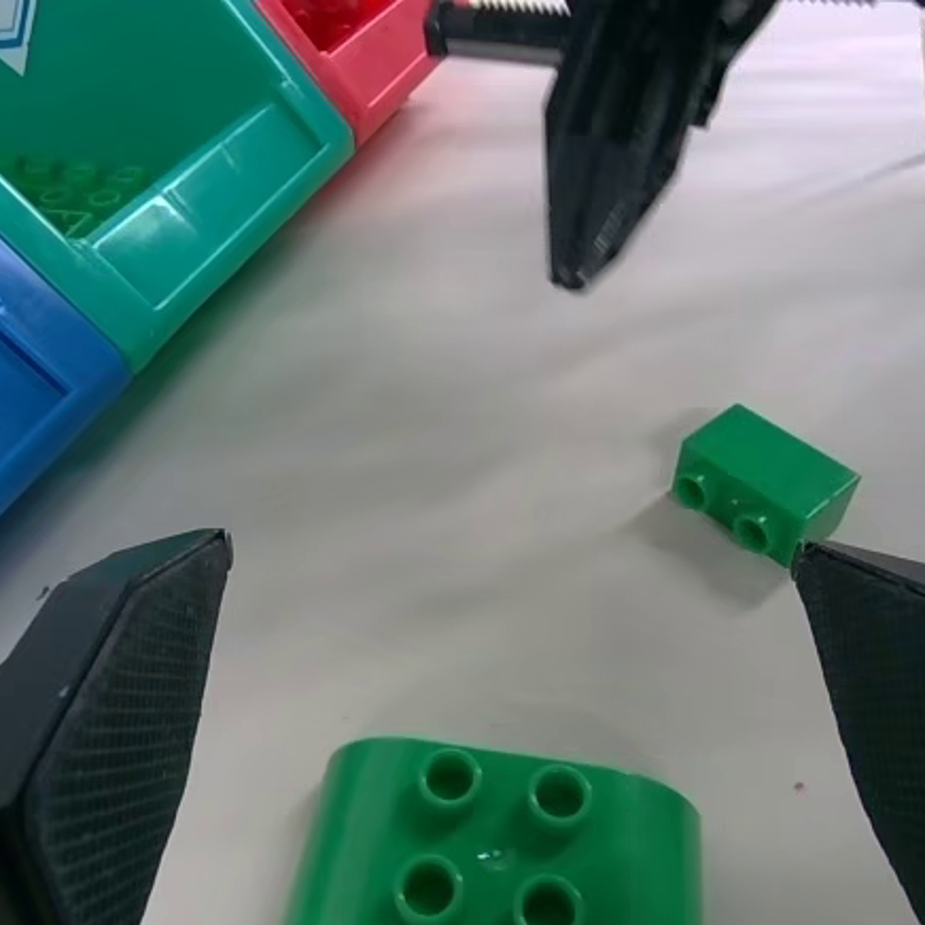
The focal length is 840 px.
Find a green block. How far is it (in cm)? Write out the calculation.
Location: (510, 881)
Edge pixels: (305, 851), (700, 911)
Apparent span = sqrt((700 - 305)^2 + (911 - 851)^2) = 400 px
Real span ≈ 5.8 cm
Distance from the camera = focal length * real span / apparent span = 840 * 5.8 / 400 = 12.2 cm
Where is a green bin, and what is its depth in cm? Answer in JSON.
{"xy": [85, 168], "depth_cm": 28.6}
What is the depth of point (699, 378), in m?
0.217
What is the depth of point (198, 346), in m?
0.241
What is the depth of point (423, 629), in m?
0.167
